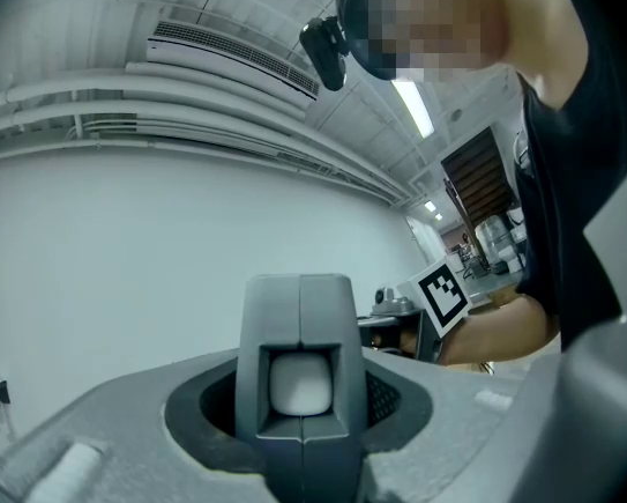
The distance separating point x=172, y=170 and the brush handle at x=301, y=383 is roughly 1452 millimeters.
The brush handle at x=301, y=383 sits 73 millimeters from the camera.
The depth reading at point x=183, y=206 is 904 millimeters.
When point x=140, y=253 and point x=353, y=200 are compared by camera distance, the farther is point x=353, y=200.
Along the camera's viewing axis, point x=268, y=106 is 1083 millimeters out.
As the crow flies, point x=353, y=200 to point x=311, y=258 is 1426 millimeters.
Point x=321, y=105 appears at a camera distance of 1468 millimeters.
